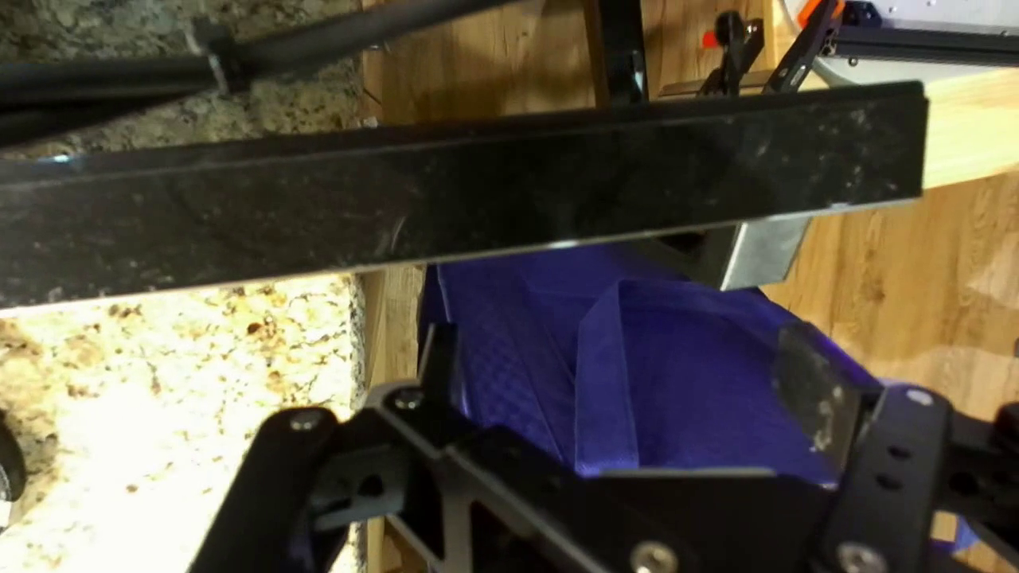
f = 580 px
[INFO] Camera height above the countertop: 0.436 m.
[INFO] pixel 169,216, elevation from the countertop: 0.292 m.
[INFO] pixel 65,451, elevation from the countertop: 0.000 m.
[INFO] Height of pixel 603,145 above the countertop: 0.295 m.
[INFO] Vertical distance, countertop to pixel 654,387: 0.089 m.
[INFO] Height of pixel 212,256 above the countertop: 0.292 m.
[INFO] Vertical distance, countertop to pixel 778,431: 0.137 m.
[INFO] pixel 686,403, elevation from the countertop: 0.108 m.
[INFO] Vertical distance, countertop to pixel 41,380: 0.000 m.
